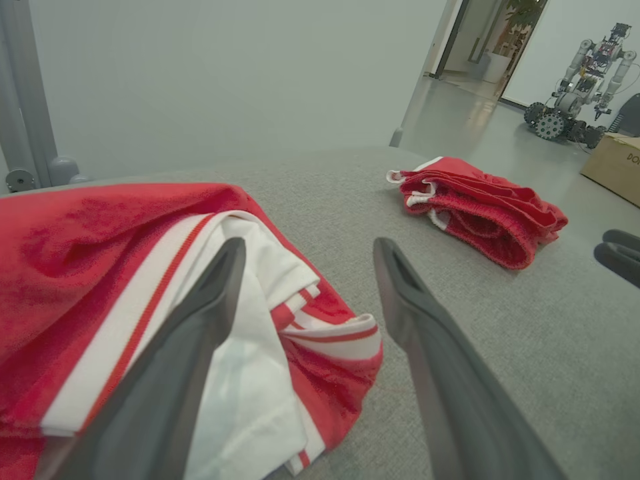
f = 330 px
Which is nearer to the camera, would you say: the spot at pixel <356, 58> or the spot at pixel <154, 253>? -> The spot at pixel <154, 253> is closer.
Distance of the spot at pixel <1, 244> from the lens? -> 7.8 centimetres, roughly.
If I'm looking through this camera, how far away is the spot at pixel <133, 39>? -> Roughly 47.4 centimetres.
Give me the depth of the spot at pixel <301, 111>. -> 77.6 centimetres, roughly.
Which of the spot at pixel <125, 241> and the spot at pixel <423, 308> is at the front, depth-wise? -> The spot at pixel <423, 308>, it seems.
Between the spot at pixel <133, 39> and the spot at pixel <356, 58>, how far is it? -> approx 52.0 centimetres
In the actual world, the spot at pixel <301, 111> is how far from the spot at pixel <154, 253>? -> I get 73.0 centimetres.
